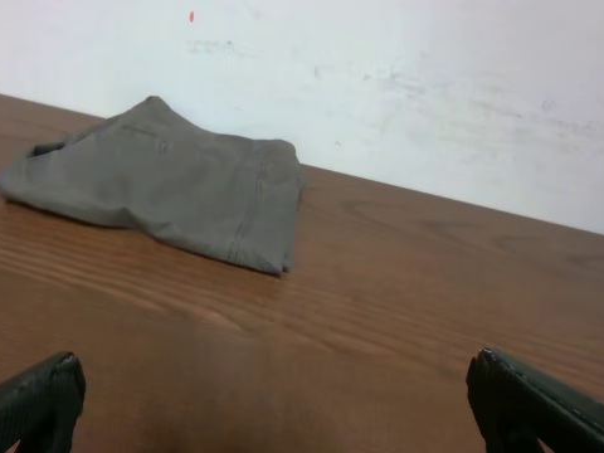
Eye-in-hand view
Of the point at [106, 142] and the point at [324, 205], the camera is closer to the point at [106, 142].
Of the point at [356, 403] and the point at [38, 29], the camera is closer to the point at [356, 403].
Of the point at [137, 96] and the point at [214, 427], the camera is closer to the point at [214, 427].
